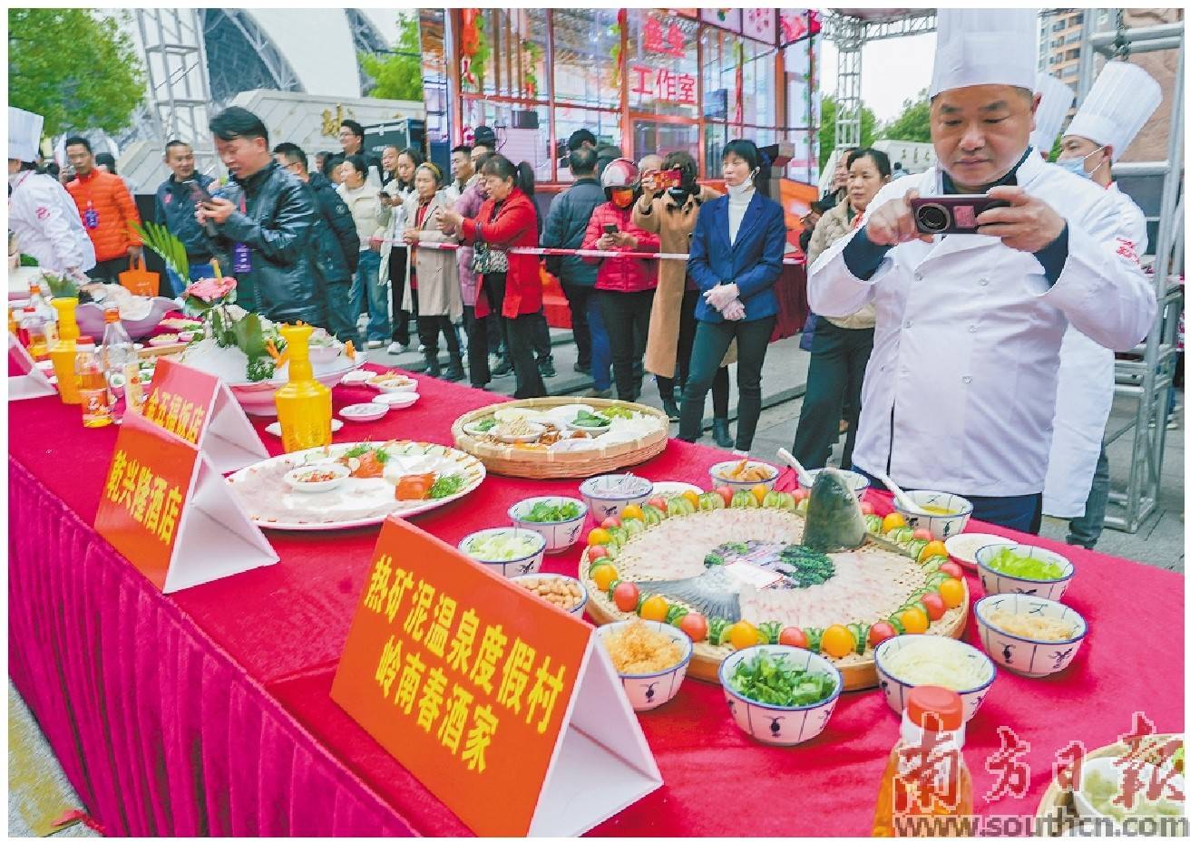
I need to know: is the round wooden tray at pixel (717, 653) nearer the camera than the white serving plate at pixel (330, 498) is?
=> yes
Roughly how far is the round wooden tray at pixel (717, 653) from the white serving plate at pixel (330, 498) in the actual scene? In m, please. A rough figure will do. Tell me briefly.
=> 1.0 metres or so.
What's the 3D distance the woven bamboo basket at pixel (560, 459) to the fish sashimi platter at pixel (773, 575)? In m, please. A rough figure will do. Answer in a sentence.
=> I get 0.7 metres.
